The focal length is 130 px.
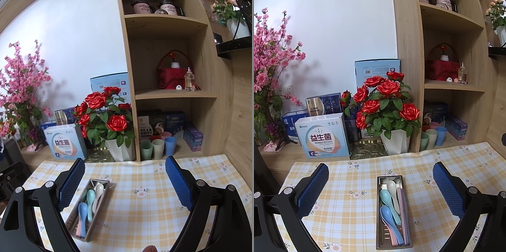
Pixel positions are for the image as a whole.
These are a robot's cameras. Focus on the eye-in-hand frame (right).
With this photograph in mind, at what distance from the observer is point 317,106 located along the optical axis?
673 mm

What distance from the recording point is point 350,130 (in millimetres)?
777

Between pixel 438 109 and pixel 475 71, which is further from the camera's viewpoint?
pixel 438 109

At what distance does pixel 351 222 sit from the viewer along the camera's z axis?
1.069 ft

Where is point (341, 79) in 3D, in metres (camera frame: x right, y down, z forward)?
(-0.252, -0.309, 0.792)

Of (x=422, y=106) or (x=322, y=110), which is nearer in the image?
(x=422, y=106)

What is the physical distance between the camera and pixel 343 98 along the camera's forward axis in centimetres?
57.4

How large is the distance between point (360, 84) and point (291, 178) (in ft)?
2.142

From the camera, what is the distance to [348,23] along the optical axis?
0.627 m

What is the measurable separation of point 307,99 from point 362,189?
57.0 cm

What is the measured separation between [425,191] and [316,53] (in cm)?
98.9

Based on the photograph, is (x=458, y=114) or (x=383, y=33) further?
(x=458, y=114)

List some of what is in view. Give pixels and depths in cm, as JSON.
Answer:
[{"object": "yellow-checked floral cloth", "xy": [347, 205], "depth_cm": 39.0}, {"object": "white faceted pot", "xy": [396, 143], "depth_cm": 60.2}]

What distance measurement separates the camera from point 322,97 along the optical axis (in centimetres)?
65.8

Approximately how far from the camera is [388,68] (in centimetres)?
71.7

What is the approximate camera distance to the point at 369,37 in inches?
27.13

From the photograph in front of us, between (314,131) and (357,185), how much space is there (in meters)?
0.353

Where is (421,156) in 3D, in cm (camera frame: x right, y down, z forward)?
(20.6, 15.3, 60.6)
